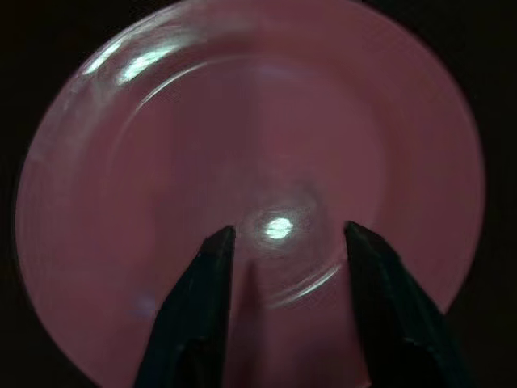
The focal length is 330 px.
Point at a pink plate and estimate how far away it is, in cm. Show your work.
Location: (286, 119)
Edges: (18, 194), (483, 194)
Span in pixels = 483 - 18 = 465 px
Real span ≈ 21.2 cm
Distance from the camera = focal length × real span / span in pixels = 330 × 21.2 / 465 = 15.0 cm
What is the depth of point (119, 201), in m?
0.164
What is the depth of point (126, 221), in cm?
16.1
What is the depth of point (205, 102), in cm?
17.2
